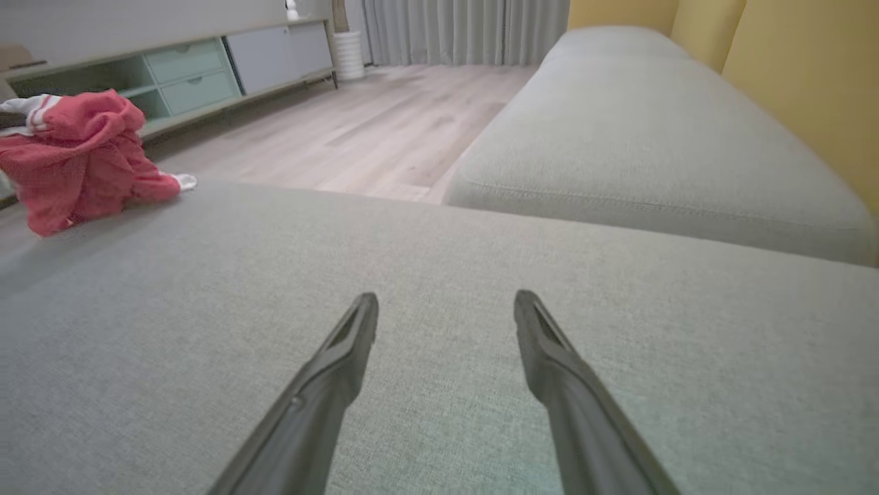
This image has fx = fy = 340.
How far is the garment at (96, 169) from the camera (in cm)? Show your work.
Real size: about 13.0 cm
Edge pixels: (74, 95), (110, 214)
Size in pixels = sqrt((110 - 74)^2 + (214 - 95)^2) = 124 px
Depth = focal length * real size / size in pixels = 340 * 13.0 / 124 = 35.6 cm
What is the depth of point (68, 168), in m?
0.340
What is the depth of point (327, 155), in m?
1.587
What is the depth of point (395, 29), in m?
3.323
